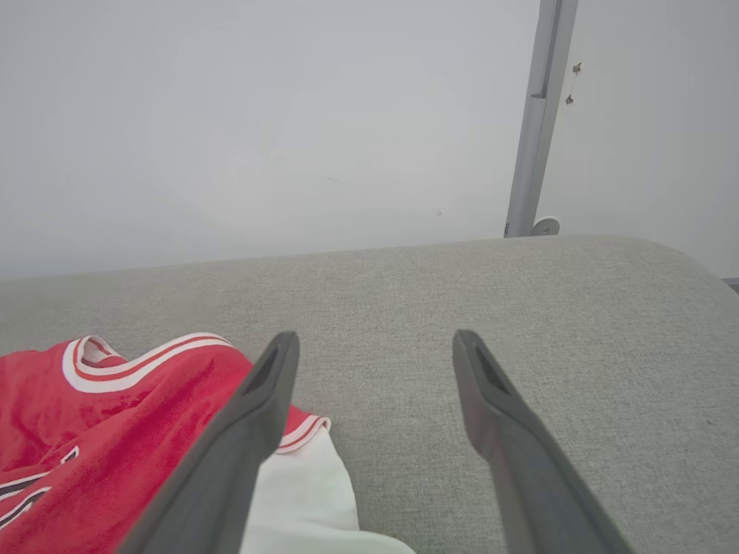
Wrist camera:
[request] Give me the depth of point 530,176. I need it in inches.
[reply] About 23.4 in from the camera.
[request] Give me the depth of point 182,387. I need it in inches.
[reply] About 8.3 in from the camera.
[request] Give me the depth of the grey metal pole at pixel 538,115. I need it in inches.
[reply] About 21.2 in from the camera.
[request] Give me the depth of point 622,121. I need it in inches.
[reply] About 21.7 in from the camera.
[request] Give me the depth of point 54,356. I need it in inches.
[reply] About 10.2 in from the camera.
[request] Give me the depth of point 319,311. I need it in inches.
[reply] About 12.7 in from the camera.
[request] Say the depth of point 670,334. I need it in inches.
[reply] Looks like 11.2 in.
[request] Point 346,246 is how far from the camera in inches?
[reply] Around 23.0 in.
